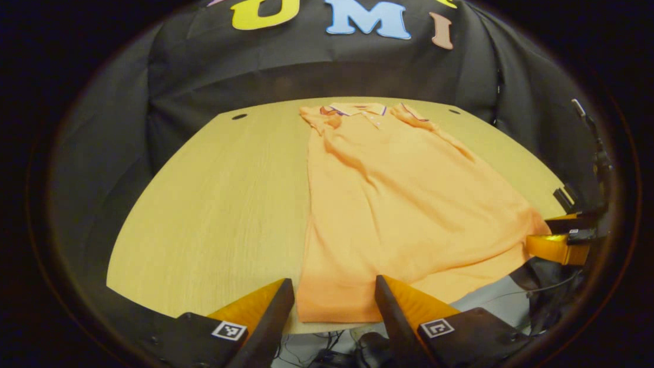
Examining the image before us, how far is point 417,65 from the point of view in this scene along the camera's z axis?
0.629 m

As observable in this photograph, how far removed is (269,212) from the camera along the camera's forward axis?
0.712ft

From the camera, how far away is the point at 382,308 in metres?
0.098

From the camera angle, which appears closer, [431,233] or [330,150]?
[431,233]

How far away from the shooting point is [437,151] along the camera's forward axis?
0.314 meters

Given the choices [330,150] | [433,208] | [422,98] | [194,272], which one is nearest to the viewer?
[194,272]

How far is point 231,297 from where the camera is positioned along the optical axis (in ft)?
0.421

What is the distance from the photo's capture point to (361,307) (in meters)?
0.122

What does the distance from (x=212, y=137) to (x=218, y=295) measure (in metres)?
0.486

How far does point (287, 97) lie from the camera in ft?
2.381

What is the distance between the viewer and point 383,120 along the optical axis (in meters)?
0.451

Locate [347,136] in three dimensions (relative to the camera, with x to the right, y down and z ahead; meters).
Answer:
(0.039, -0.107, 0.361)

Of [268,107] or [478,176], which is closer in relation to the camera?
[478,176]

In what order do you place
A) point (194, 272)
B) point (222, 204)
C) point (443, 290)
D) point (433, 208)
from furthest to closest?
point (222, 204) → point (433, 208) → point (194, 272) → point (443, 290)

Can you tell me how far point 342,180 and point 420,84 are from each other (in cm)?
81.6

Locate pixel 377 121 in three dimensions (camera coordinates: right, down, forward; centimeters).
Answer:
(12.8, -18.4, 44.5)

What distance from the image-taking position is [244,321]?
2.61 inches

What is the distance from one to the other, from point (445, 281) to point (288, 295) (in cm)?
14.4

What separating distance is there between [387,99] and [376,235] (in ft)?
2.451

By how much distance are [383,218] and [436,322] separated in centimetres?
14.7

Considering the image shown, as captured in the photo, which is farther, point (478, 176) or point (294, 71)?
point (294, 71)

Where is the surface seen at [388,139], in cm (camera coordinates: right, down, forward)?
(12.1, -10.3, 35.3)

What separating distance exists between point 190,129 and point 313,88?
653 mm
